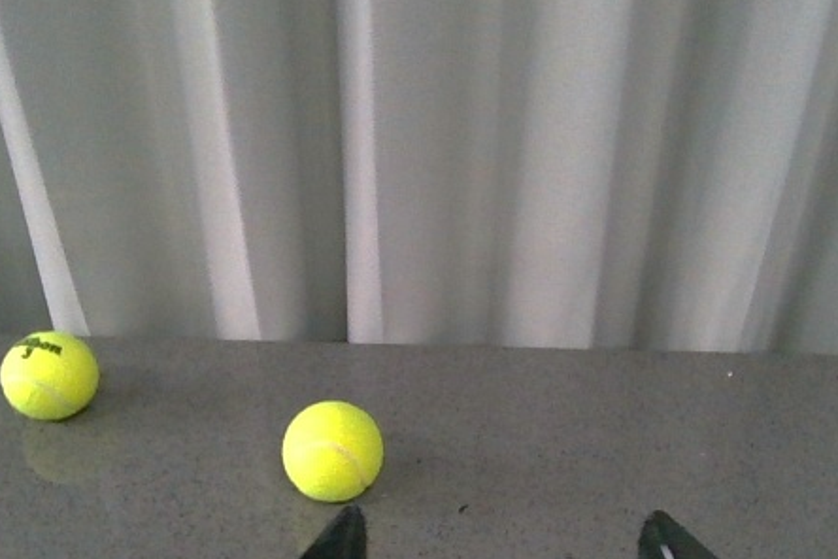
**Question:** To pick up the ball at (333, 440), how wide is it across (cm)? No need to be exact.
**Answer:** Roughly 7cm.

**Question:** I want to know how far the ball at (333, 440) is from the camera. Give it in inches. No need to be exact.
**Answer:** Roughly 19in.

